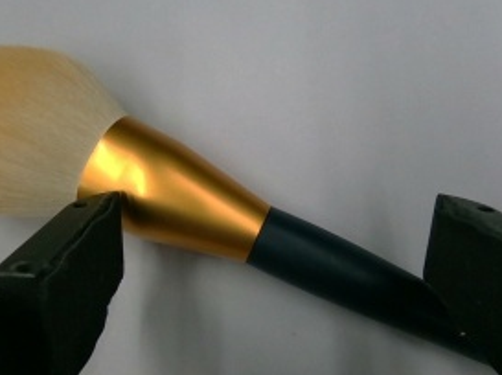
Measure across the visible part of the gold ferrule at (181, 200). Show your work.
True size ≈ 4.6 cm
Edge pixels: (93, 154), (254, 239)
Size in pixels = √((254 − 93)² + (239 − 154)²) = 182 px
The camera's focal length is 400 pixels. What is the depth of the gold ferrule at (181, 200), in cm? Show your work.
Depth = focal length × true size / size in pixels = 400 × 4.6 / 182 = 10.1 cm
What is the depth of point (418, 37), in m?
0.14
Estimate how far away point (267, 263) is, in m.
0.11
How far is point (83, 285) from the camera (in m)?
0.07
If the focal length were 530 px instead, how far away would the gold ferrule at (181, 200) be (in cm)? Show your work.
Depth = focal length × true size / size in pixels = 530 × 4.6 / 182 = 13.4 cm
